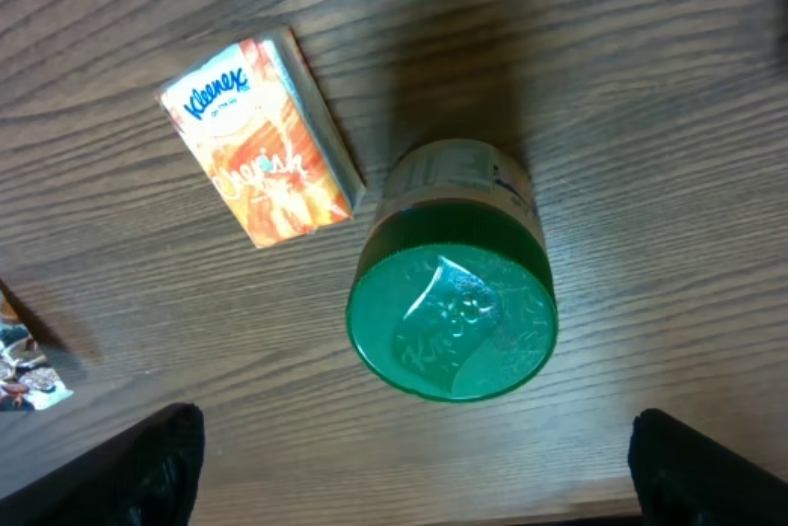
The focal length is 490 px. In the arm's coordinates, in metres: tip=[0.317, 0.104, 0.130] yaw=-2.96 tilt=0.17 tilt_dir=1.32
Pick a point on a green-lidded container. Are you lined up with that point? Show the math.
Green-lidded container: at (452, 315)
Spot straight below the gripper: (434, 268)
Error right in the image ≈ 0.006 m
Error up in the image ≈ -0.016 m
Image right, in the arm's axes = (cos(yaw), sin(yaw)) = (cos(-2.96), sin(-2.96)) = (-0.984, -0.181)
Image up, in the arm's axes = (-sin(yaw), cos(yaw)) = (0.181, -0.984)
Move = error right × image right + error up × image up = 0.006 × (-0.984, -0.181) + (-0.016) × (0.181, -0.984) = (-0.009, 0.015) m
Target = tip + move = (0.317, 0.104) + (-0.009, 0.015) = (0.308, 0.119) m
Length of the move = √((-0.009)² + 0.015²) = 0.017 m
Lined up (within 0.02 m)? 0.017 < 0.02, so yes
